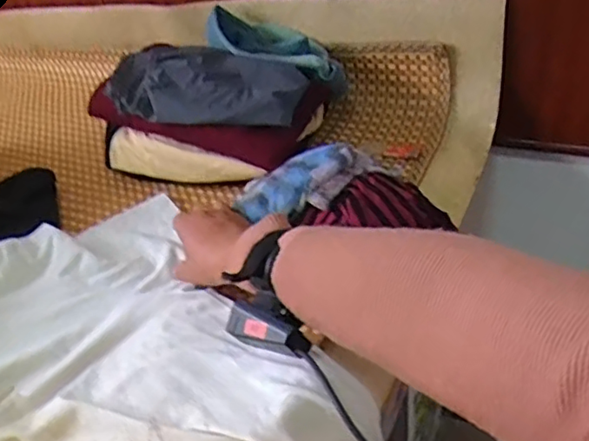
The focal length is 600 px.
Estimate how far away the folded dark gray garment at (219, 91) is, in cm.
74.2
